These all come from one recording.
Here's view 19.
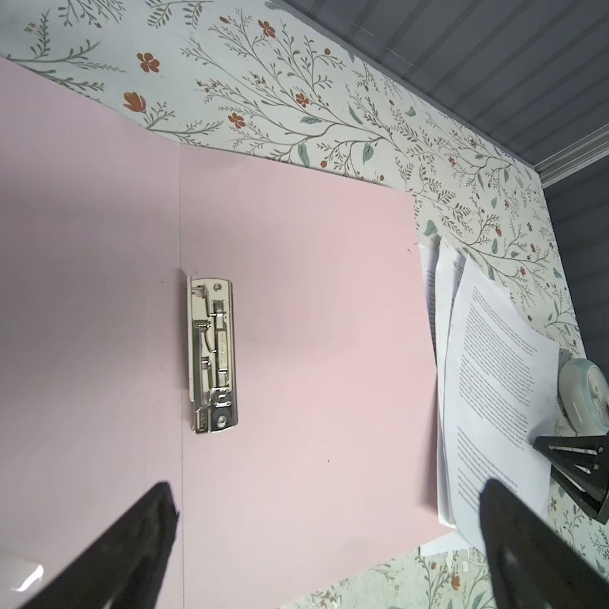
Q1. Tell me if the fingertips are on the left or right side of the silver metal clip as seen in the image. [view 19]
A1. right

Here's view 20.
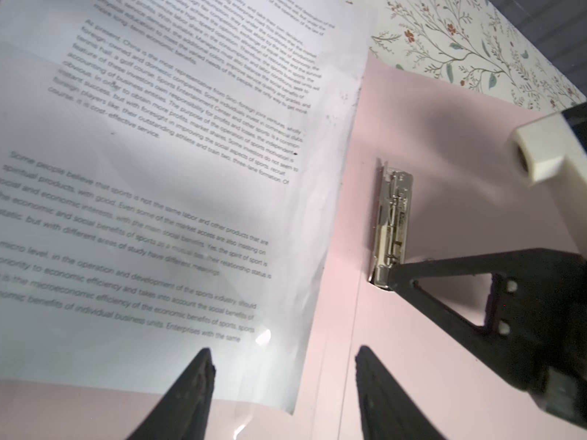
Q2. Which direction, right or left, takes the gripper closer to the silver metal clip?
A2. right

